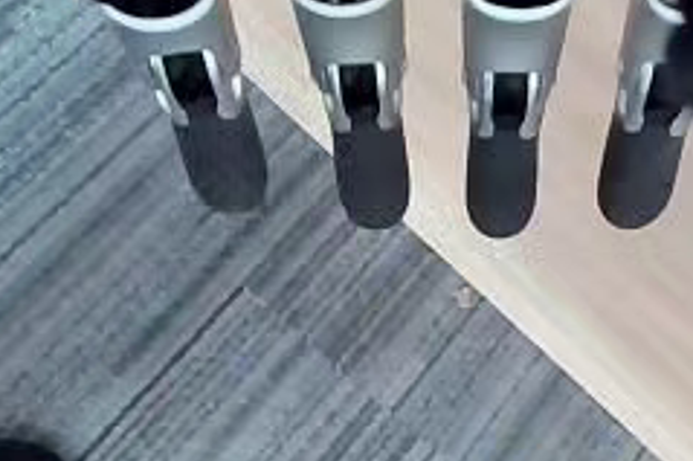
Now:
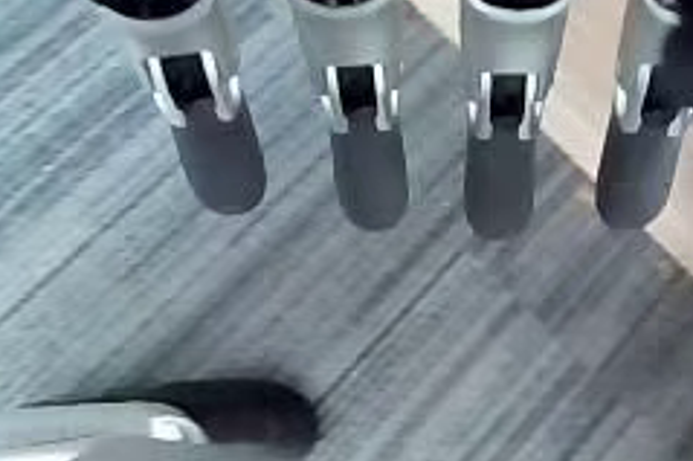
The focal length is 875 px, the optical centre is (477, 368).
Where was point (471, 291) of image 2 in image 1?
[252, 331]
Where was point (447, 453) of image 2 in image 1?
out of view
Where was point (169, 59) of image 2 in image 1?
on the gripper
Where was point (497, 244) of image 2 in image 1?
[280, 279]
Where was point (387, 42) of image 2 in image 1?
on the gripper
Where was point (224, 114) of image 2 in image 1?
on the gripper
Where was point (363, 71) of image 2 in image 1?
on the gripper
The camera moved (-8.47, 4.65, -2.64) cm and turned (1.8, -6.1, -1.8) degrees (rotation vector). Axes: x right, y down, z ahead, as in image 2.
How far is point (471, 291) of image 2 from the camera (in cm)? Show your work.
Match in image 1: (252, 331)
Lens distortion: small
Corrected for the turn = (252, 331) rotated by (-1.8, 6.1, 1.8) degrees = (350, 354)
Shift in x = 350 - 471 = -121 px
Pixels from centre = 350 - 477 = -127 px
Depth = (focal length * move right - pixels from centre * move ahead) / shift = (875 * (-8.47) - (-127) * (-2.64)) / (-121) = (-7411.25 - 335.28) / (-121) = -7746.53 / (-121) = 64.0 cm
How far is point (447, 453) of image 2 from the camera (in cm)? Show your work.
Match in image 1: out of view, so can't triangulate
Estimated depth ~ 61.6 cm
